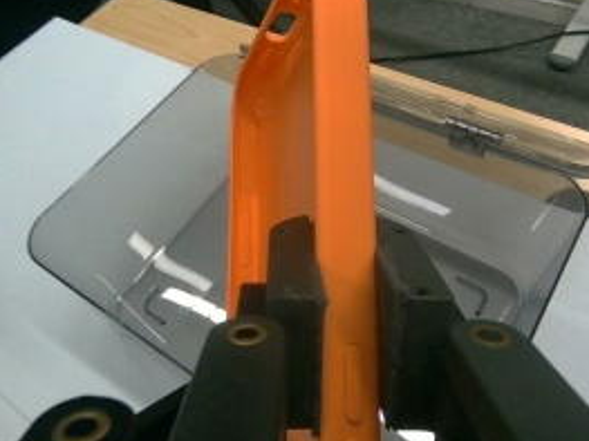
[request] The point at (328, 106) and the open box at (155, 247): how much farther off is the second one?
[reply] 24.8 cm
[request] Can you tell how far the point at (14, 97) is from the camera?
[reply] 46.1 cm
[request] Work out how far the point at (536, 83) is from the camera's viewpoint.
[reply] 127.0 cm
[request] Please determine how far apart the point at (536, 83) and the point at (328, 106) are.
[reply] 136.7 cm
